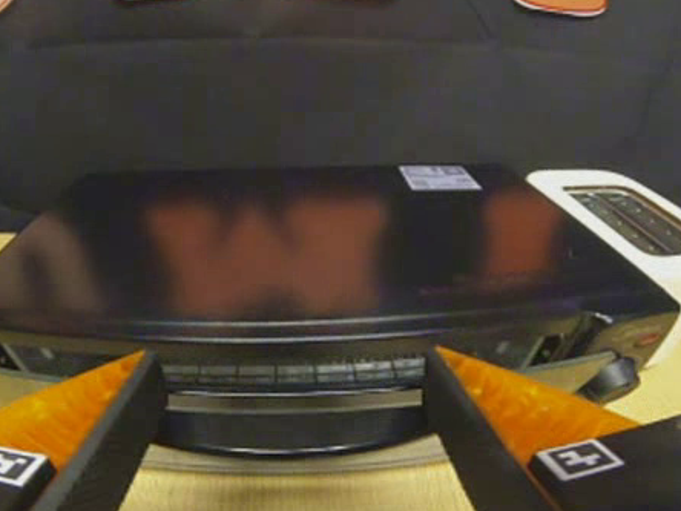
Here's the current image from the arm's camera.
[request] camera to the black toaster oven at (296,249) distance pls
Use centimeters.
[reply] About 26 centimeters
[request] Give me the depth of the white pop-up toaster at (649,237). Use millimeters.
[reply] About 369 millimeters
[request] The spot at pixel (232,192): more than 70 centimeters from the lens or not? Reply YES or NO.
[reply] NO
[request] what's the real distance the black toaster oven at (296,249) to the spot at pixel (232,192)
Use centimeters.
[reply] About 9 centimeters
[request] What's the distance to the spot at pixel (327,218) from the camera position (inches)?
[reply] About 12 inches
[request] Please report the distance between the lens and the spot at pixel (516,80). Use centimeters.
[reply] About 63 centimeters
